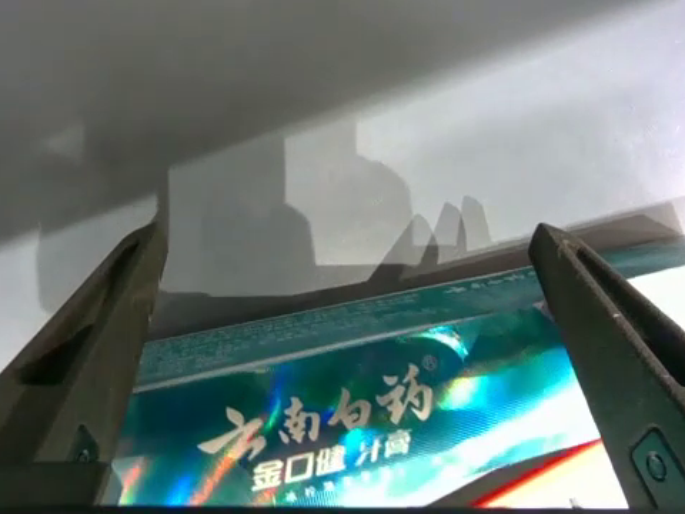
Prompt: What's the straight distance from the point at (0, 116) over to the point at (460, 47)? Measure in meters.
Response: 0.156 meters

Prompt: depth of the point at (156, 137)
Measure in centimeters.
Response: 15.1 centimeters

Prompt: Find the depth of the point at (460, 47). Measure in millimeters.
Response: 168 millimeters

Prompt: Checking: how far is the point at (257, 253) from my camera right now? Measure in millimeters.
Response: 152 millimeters

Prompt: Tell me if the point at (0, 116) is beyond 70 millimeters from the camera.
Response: Yes

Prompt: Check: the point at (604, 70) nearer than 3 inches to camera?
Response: No

